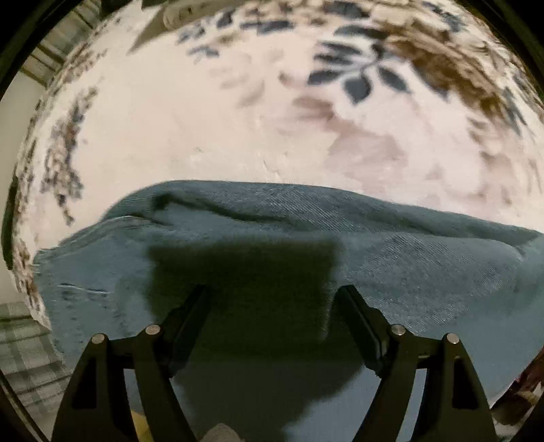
Question: Where along the depth axis is the spot at (354, 169), counting from the camera, in millimeters? Roughly is fine. Digits only.
Answer: 96

Question: Can you tell if the spot at (382, 279) is more than 200 millimeters away from the camera?
Answer: no

Question: what is distance of the spot at (239, 72) to the camera
(in millimeters) Roughly is fine. Digits only.
Answer: 107

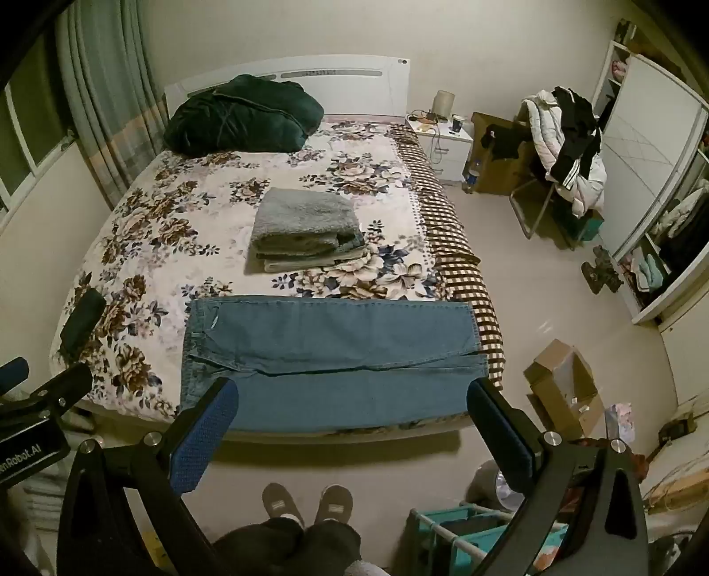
Question: Where along the depth axis is the spot at (470, 322), counting from the camera, in millimeters? Roughly is fine. Digits only.
Answer: 748

Question: Can you tell if the spot at (426, 378) is more than 400 millimeters away from the camera?
Answer: yes

Question: what is distance of the spot at (306, 128) to the camera
(in millimeters) Roughly is fine. Digits only.
Answer: 1298

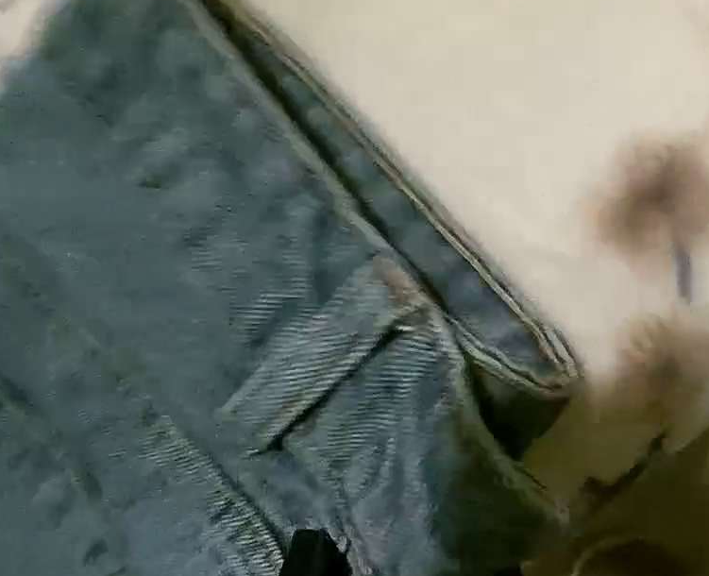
Question: Where along the depth axis is the spot at (346, 507), counting from the camera, in millimeters? Roughly is fine. Digits only.
Answer: 94

Question: Can you tell if the spot at (68, 53) is more than 200 millimeters away from the camera?
Answer: no

Question: what is distance of the spot at (158, 254) to the camera
(in millimeters) Roughly is fine. Digits only.
Answer: 110

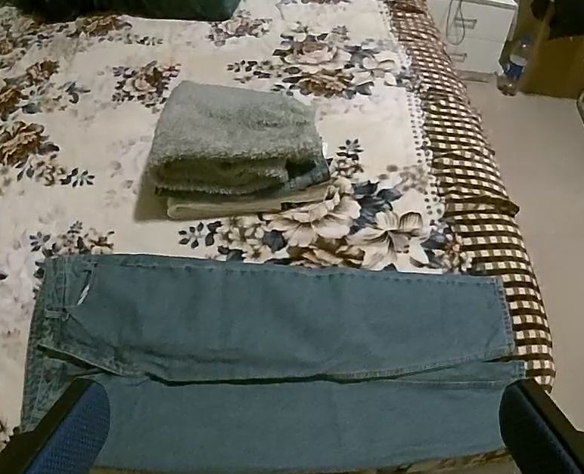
Question: Where along the depth axis is the spot at (494, 13), counting from the camera, in millimeters? Roughly is fine. Digits only.
Answer: 1695

Question: Can you tell if the spot at (199, 213) is more than 2000 millimeters away from the camera?
Answer: no

Question: what is distance of the spot at (147, 122) to the camera
(in millimeters) Roughly is fine. Digits only.
Answer: 1052

